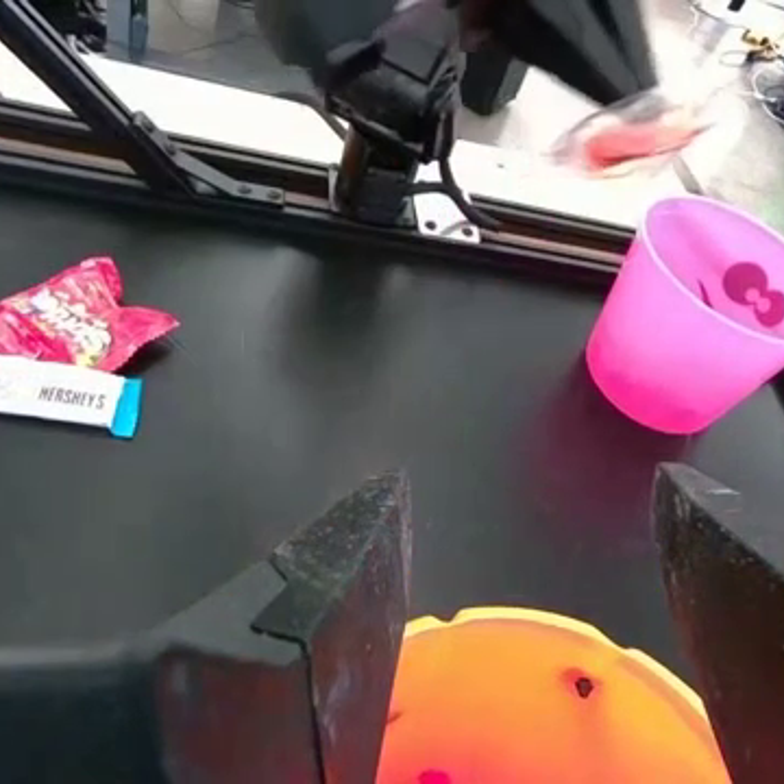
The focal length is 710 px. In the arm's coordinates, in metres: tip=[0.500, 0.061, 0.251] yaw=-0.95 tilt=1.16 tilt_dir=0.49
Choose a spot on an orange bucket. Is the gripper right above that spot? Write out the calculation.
Orange bucket: pixel (530, 706)
Where the gripper would land: below the image
Offset right in the image ≈ 0.064 m
Offset up in the image ≈ 0.036 m
Image right, in the arm's axes = (cos(yaw), sin(yaw)) = (cos(-0.95), sin(-0.95)) = (0.582, -0.813)
Image up, in the arm's axes = (-sin(yaw), cos(yaw)) = (0.813, 0.582)
Move = offset right × image right + offset up × image up = 0.064 × (0.582, -0.813) + 0.036 × (0.813, 0.582) = (0.067, -0.031) m
New position = tip + move = (0.500, 0.061) + (0.067, -0.031) = (0.567, 0.030) m
Distance to move = √(0.067² + (-0.031)²) = 0.074 m
Lined up (within 0.02 m)? 0.074 ≥ 0.02, so no
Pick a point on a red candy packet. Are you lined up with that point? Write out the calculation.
Red candy packet: pixel (68, 319)
Where the gripper would land: below the image
Offset right in the image ≈ -0.173 m
Offset up in the image ≈ 0.241 m
Image right, in the arm's axes = (cos(yaw), sin(yaw)) = (cos(-0.95), sin(-0.95)) = (0.582, -0.813)
Image up, in the arm's axes = (-sin(yaw), cos(yaw)) = (0.813, 0.582)
Move = offset right × image right + offset up × image up = -0.173 × (0.582, -0.813) + 0.241 × (0.813, 0.582) = (0.095, 0.281) m
New position = tip + move = (0.500, 0.061) + (0.095, 0.281) = (0.595, 0.342) m
Distance to move = √(0.095² + 0.281²) = 0.297 m
Lined up (within 0.02 m)? 0.297 ≥ 0.02, so no
